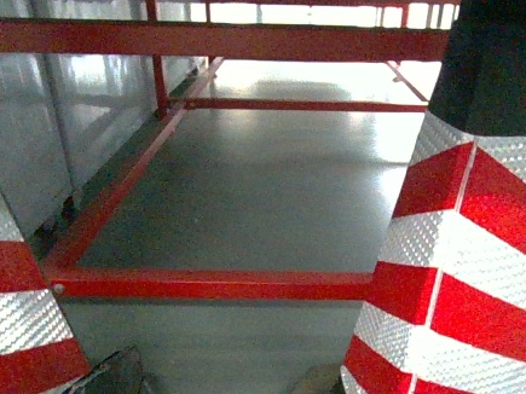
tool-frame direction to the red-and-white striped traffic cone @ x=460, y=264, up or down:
down
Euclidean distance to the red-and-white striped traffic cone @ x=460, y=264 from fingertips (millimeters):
419
